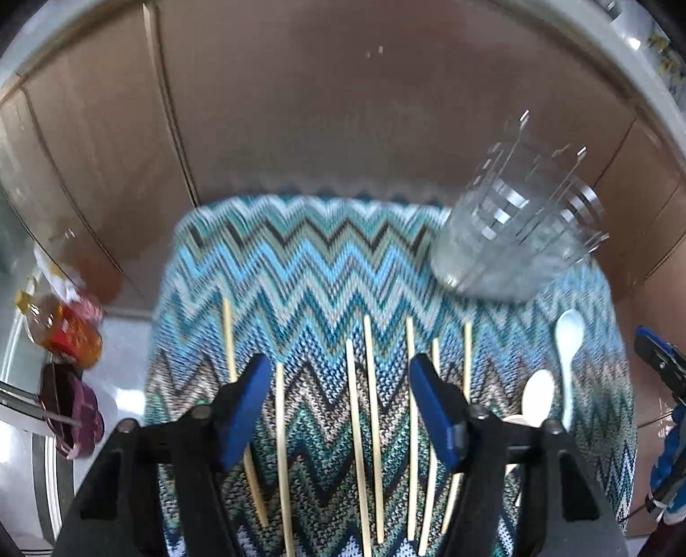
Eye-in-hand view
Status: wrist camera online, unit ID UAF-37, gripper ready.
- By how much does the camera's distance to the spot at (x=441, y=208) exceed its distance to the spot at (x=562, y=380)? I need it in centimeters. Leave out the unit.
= 11
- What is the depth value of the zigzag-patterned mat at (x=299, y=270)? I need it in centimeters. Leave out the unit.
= 26
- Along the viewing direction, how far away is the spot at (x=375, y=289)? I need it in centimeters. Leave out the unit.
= 25
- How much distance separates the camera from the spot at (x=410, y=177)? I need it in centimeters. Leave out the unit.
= 30
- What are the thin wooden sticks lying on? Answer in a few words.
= A zigzag-patterned mat
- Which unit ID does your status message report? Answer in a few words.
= UAF-37
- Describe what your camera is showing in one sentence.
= Several thin wooden sticks, a few pale spoons and a clear container with metal strips around its rim rest on a zigzag-patterned mat, with dark gripper fingers with blue parts at the bottom of the view.
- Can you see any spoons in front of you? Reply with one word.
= Yes
